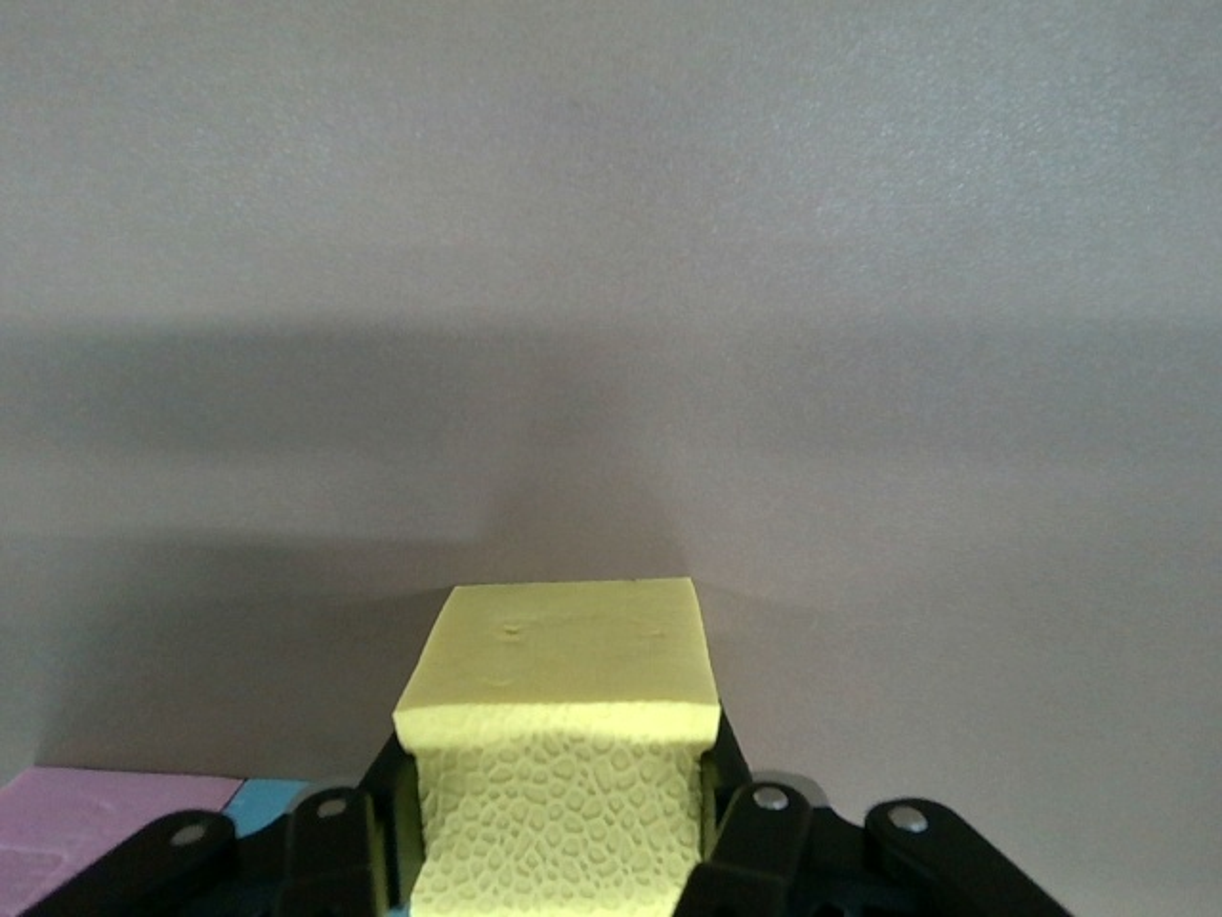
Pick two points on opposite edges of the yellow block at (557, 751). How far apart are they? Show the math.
Actual span ≈ 5.2 cm
Endpoints: (416, 756), (710, 746)
Span in the image = √((710 − 416)² + (756 − 746)²) = 294 px
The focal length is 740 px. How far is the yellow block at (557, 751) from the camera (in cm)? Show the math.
Depth = focal length × actual span ÷ span in the image = 740 × 5.2 ÷ 294 = 13.1 cm
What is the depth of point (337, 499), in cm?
18.1
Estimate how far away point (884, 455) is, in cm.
17.3
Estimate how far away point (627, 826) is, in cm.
12.7
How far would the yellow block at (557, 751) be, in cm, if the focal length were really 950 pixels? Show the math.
Depth = focal length × actual span ÷ span in the image = 950 × 5.2 ÷ 294 = 16.8 cm
